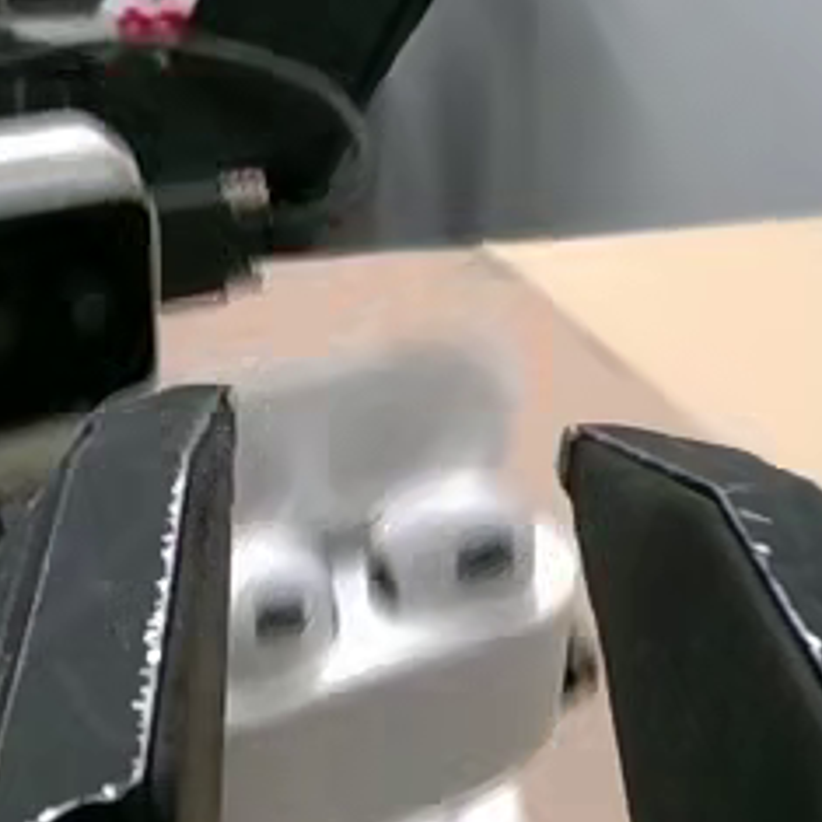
Width-wise, the earbud at <449, 540> comes in at 1.5 cm.
In camera coordinates, the earbud at <449, 540> has a depth of 15.4 cm.
